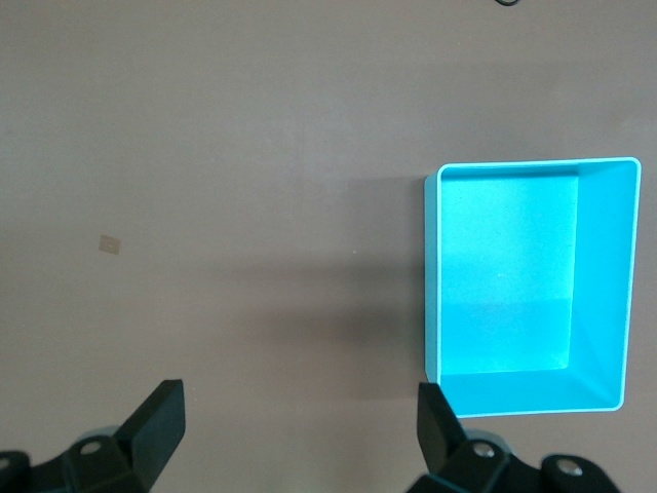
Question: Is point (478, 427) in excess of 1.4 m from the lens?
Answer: No

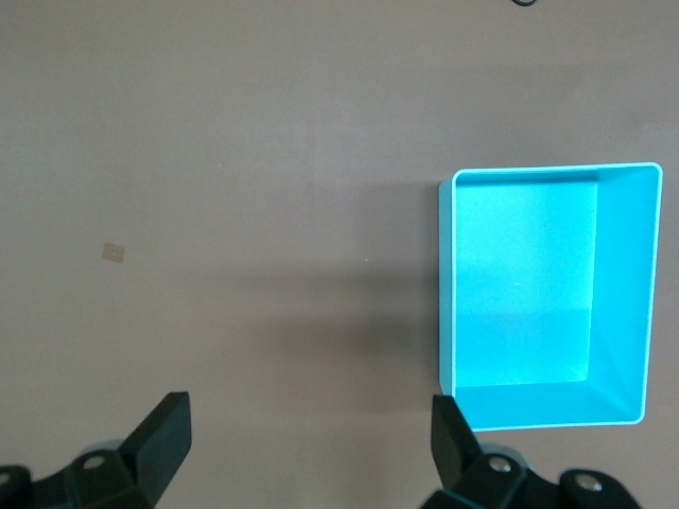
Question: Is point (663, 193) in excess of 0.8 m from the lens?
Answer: No

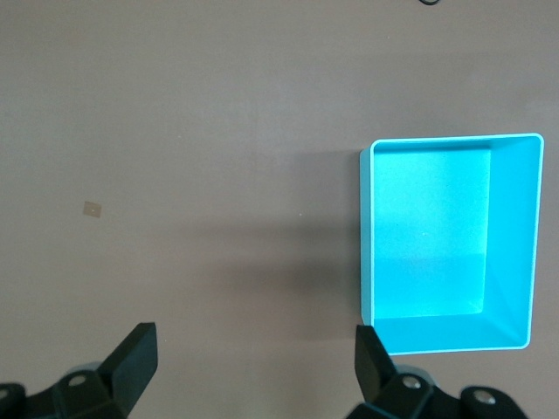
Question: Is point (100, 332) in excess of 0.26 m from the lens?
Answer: Yes

